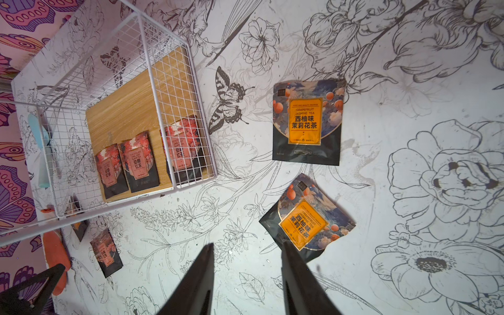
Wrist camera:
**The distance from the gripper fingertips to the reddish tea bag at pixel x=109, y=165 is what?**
approximately 377 mm

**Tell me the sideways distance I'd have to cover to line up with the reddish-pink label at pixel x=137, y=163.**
200 mm left

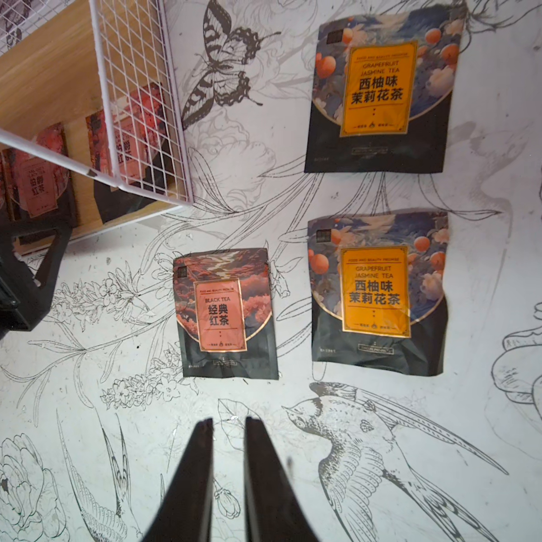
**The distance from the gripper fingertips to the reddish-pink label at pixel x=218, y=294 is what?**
approximately 139 mm

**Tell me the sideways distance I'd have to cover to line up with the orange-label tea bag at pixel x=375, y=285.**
88 mm right

